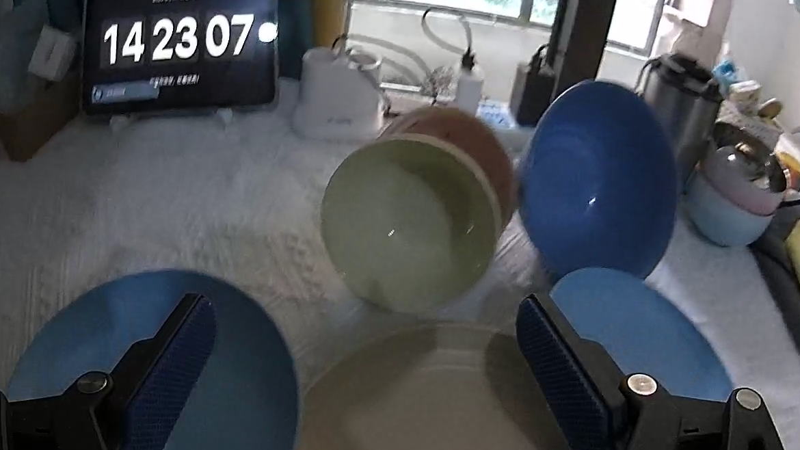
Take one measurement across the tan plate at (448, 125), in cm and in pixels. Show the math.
Physical size ≈ 9.7 cm
Edge pixels: (415, 110), (517, 192)
Size in pixels = sqrt((517 - 415)^2 + (192 - 110)^2) = 131 px
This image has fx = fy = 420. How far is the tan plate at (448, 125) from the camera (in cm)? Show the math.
Distance from the camera = focal length * physical size / size in pixels = 420 * 9.7 / 131 = 31.1 cm
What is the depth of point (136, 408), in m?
0.067
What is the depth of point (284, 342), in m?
0.207
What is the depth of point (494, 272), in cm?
31.9
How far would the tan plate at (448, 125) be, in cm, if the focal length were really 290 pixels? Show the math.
Distance from the camera = focal length * physical size / size in pixels = 290 * 9.7 / 131 = 21.5 cm
